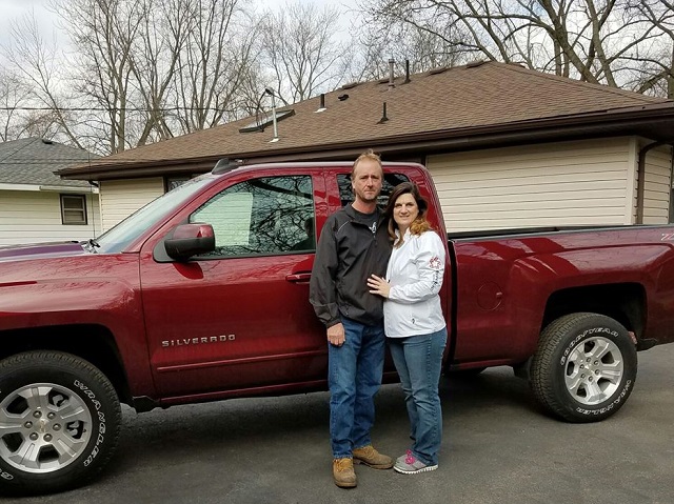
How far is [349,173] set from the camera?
3.77m

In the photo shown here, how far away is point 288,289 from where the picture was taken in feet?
11.3

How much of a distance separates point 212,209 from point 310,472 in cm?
176

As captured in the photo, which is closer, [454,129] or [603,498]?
[603,498]

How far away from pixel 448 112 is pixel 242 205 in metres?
8.33

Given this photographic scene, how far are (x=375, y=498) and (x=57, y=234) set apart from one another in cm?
1820

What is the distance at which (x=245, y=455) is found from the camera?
12.3 feet

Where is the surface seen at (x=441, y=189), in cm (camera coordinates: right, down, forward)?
(194, -115, 1027)

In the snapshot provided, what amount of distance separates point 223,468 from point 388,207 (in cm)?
196

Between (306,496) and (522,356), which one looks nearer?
(306,496)

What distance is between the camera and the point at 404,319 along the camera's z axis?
10.6 ft

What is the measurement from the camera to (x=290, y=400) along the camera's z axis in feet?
16.2

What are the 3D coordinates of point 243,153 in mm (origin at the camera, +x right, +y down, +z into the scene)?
(-2037, -2164, 12094)

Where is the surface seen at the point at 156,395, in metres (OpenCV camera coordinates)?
(-1.09, 0.87, 3.35)

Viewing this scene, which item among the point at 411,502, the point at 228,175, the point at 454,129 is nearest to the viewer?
the point at 411,502

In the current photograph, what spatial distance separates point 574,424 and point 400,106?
9365mm

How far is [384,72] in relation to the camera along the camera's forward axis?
2703 centimetres

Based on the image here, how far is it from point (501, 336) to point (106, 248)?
273 cm

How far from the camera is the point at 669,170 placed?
9930 millimetres

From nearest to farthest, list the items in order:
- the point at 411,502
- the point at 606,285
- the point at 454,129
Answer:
1. the point at 411,502
2. the point at 606,285
3. the point at 454,129

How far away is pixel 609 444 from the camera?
149 inches

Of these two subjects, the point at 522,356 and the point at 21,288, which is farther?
the point at 522,356

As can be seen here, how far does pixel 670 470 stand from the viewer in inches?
133
